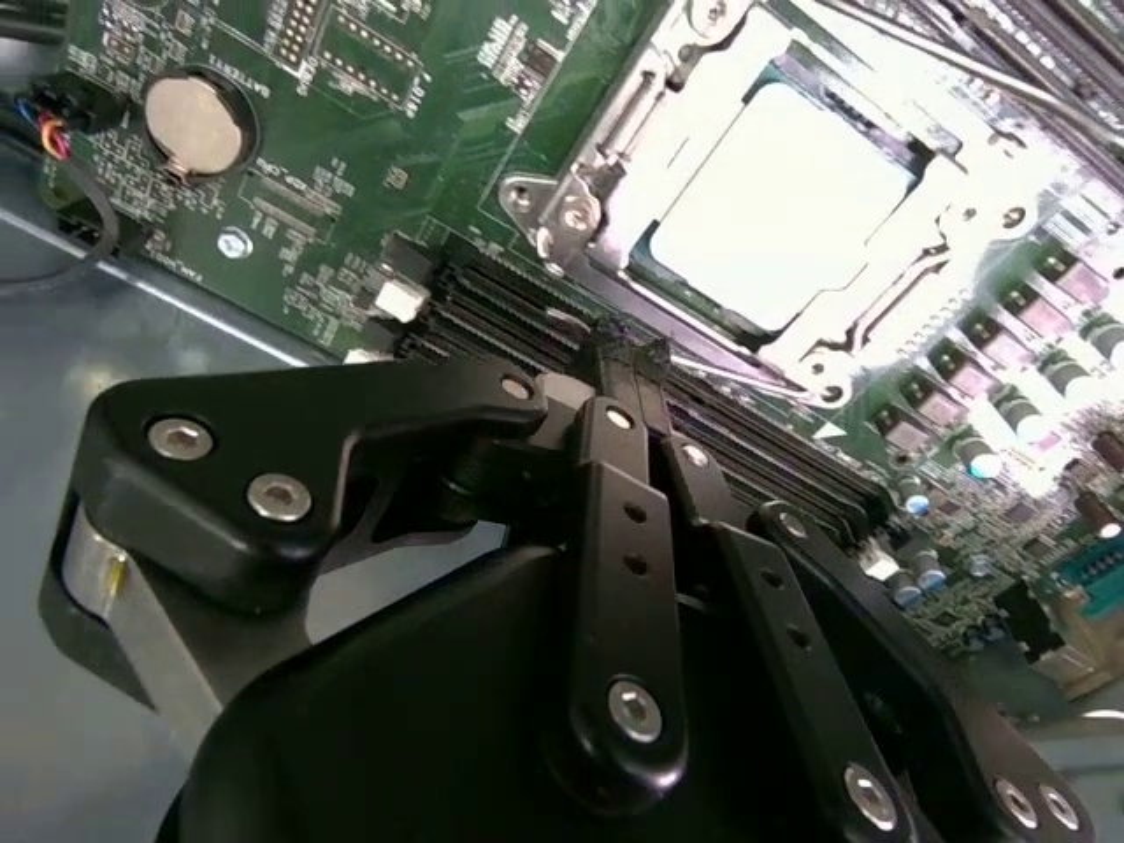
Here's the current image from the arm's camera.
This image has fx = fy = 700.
(1) Before I do anything, I need to know how wide the round coin battery seen at <195, 120> is.
Solution: Approx. 0.024 metres
(2) If you measured straight from the round coin battery seen at <195, 120> to the motherboard seen at <353, 195> with a ruler, what would you get?
Solution: Approx. 0.034 metres
